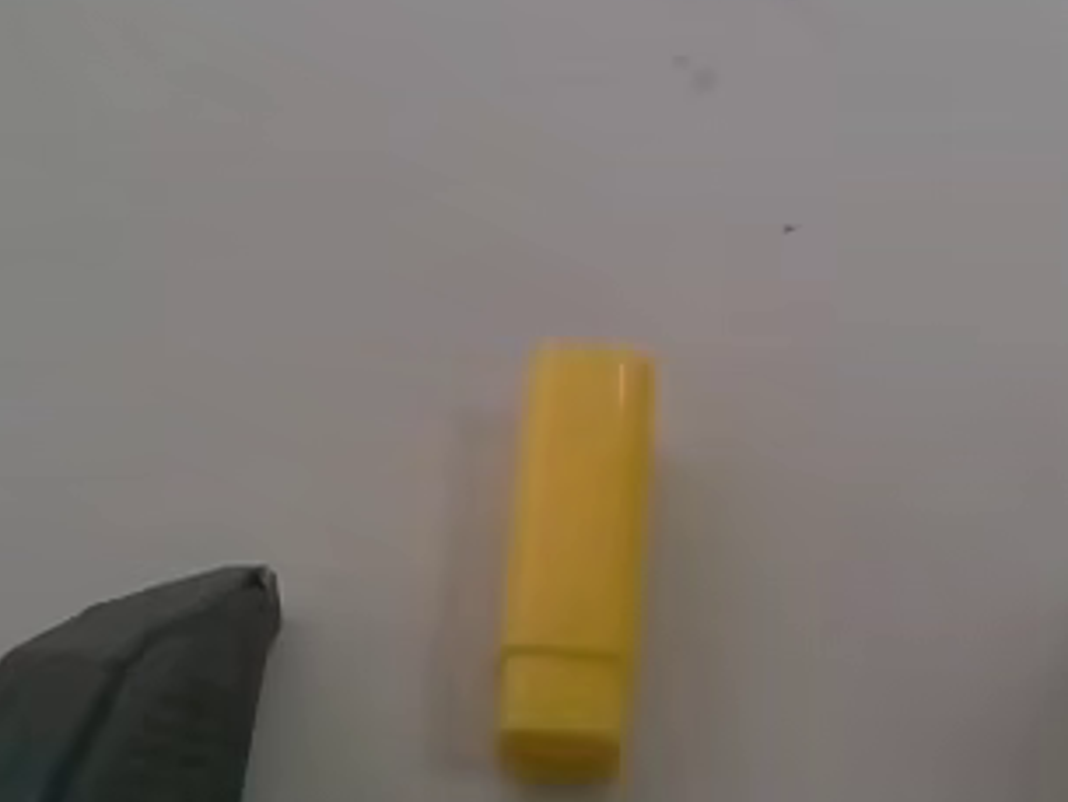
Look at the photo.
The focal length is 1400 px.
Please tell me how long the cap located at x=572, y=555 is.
At full length, the cap located at x=572, y=555 measures close to 3.2 cm.
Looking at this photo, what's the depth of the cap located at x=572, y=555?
As far as I can tell, the cap located at x=572, y=555 is 9.6 cm from the camera.
